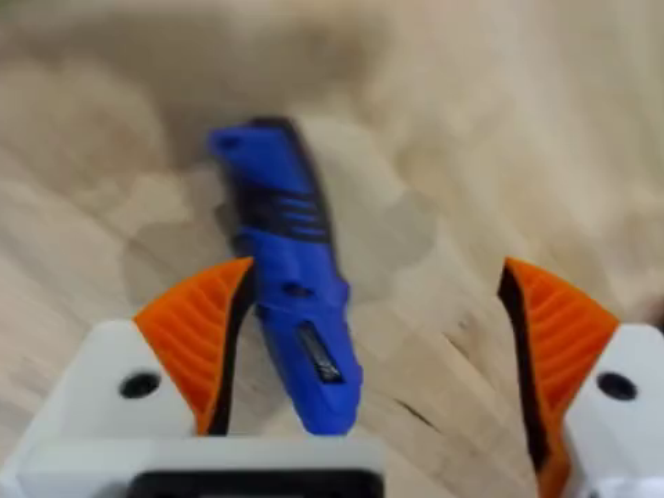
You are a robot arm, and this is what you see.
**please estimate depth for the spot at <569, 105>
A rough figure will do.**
Roughly 0.32 m from the viewpoint.

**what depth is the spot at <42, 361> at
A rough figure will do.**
I'd estimate 0.27 m.

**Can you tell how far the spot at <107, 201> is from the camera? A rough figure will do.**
Estimated at 0.25 m.

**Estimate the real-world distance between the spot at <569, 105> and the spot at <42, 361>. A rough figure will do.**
I get 0.35 m.

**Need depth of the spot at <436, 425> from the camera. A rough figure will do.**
0.41 m from the camera.

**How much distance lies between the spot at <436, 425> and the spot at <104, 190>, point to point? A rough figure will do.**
It comes to 0.30 m.

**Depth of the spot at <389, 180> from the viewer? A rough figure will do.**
The spot at <389, 180> sits about 0.30 m away.

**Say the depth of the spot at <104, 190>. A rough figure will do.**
Its depth is about 0.25 m.

